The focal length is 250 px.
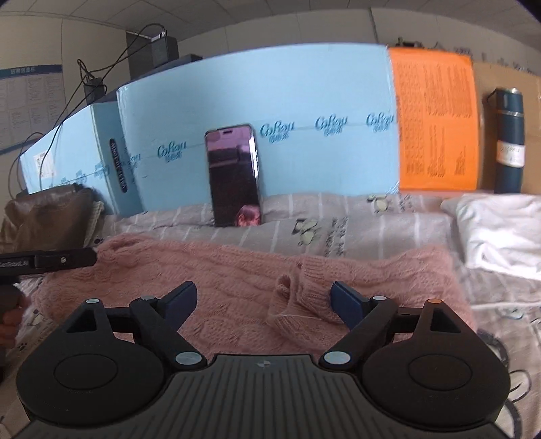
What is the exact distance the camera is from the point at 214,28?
3.125m

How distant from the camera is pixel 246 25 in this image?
3058 mm

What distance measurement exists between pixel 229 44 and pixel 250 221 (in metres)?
4.074

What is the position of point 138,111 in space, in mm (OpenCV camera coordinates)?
(-204, -189, 354)

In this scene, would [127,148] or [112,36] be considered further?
[112,36]

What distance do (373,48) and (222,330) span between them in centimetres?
44.1

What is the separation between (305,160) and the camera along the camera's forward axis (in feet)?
1.258

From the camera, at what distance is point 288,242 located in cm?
29.4

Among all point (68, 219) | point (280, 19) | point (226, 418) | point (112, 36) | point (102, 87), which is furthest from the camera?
point (280, 19)

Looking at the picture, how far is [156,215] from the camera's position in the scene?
0.409 metres

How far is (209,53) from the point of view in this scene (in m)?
3.330

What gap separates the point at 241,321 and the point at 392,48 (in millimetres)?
496

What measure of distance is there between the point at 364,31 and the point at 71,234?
425.2 cm

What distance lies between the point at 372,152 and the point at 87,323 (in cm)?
42.3

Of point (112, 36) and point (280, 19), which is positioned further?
point (280, 19)

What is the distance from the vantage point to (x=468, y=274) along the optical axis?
0.600ft

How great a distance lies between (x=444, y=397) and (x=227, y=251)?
211 millimetres

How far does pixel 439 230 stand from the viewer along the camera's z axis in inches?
9.87

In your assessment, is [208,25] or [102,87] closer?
[102,87]

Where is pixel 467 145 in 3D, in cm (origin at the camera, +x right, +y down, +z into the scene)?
(40.4, -15.7, 35.3)

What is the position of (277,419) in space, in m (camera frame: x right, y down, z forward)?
(0.003, 0.037, 0.037)

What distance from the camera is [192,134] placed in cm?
37.0

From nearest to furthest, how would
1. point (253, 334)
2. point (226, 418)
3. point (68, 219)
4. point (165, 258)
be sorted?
point (226, 418) < point (253, 334) < point (165, 258) < point (68, 219)
